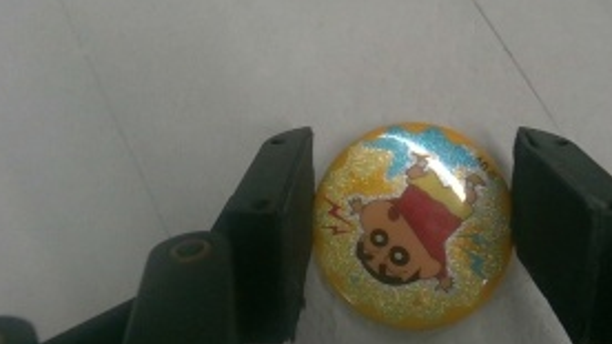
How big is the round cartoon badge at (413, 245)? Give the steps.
True span ≈ 3.6 cm
Opposite edges: (413, 125), (413, 327)
Span in the image = 327 − 125 = 202 px
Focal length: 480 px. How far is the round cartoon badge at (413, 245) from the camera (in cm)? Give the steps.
Distance = focal length × true span / span in the image = 480 × 3.6 / 202 = 8.6 cm
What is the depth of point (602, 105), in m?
0.117
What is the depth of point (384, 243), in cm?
8.6
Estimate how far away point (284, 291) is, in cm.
7.3
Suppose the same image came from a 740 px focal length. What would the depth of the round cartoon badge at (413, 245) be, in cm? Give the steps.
Distance = focal length × true span / span in the image = 740 × 3.6 / 202 = 13.2 cm
